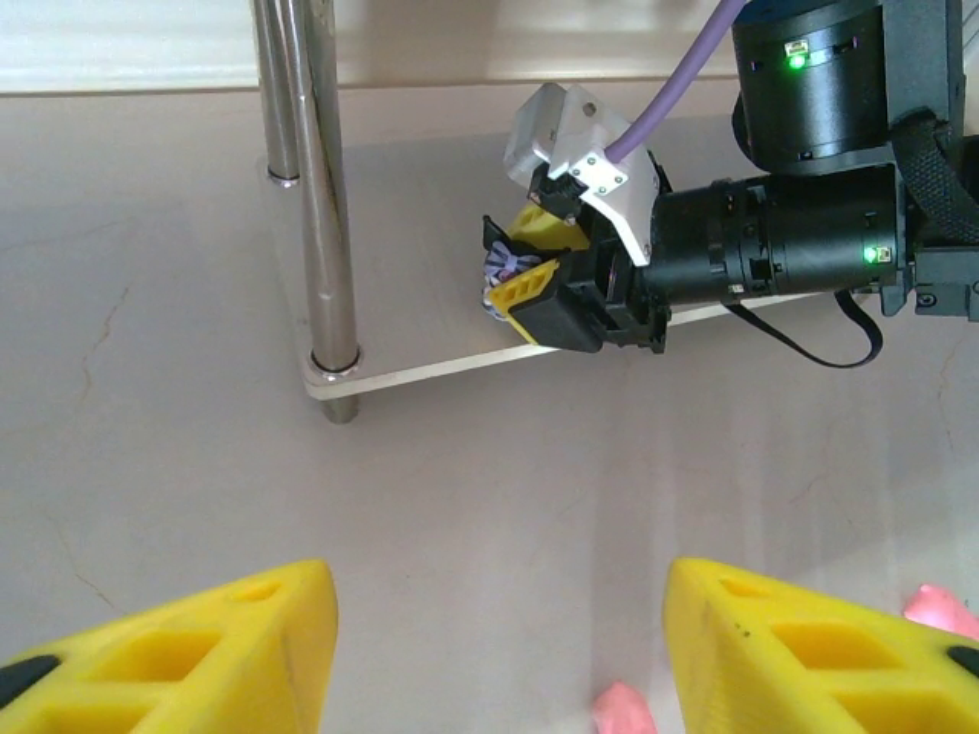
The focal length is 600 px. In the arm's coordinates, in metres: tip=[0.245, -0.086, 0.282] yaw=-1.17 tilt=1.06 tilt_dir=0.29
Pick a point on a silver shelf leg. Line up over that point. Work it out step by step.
Silver shelf leg: pixel (308, 61)
Going straight down, the gripper lands at: (410, 722)
Error right in the picture ~ -0.057 m
Error up in the picture ~ 0.165 m
Picture right, in the arm's axes = (cos(yaw), sin(yaw)) = (cos(-1.17), sin(-1.17)) = (0.390, -0.921)
Picture up, in the arm's axes = (-sin(yaw), cos(yaw)) = (0.921, 0.390)
Move = error right * picture right + error up * picture up = -0.057 * (0.390, -0.921) + 0.165 * (0.921, 0.390) = (0.130, 0.117) m
Goal = tip + move = (0.245, -0.086) + (0.130, 0.117) = (0.375, 0.031) m
Distance to move = sqrt(0.130**2 + 0.117**2) = 0.175 m
Lined up to begin with (within 0.02 m)? 0.175 >= 0.02, so no
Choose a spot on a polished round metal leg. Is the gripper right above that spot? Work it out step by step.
Polished round metal leg: pixel (341, 412)
Going straight down, the gripper lands at: (410, 722)
Error right in the picture ~ -0.056 m
Error up in the picture ~ 0.171 m
Picture right, in the arm's axes = (cos(yaw), sin(yaw)) = (cos(-1.17), sin(-1.17)) = (0.390, -0.921)
Picture up, in the arm's axes = (-sin(yaw), cos(yaw)) = (0.921, 0.390)
Move = error right * picture right + error up * picture up = -0.056 * (0.390, -0.921) + 0.171 * (0.921, 0.390) = (0.136, 0.118) m
Goal = tip + move = (0.245, -0.086) + (0.136, 0.118) = (0.381, 0.032) m
Distance to move = sqrt(0.136**2 + 0.118**2) = 0.180 m
Lined up (within 0.02 m)? 0.180 >= 0.02, so no
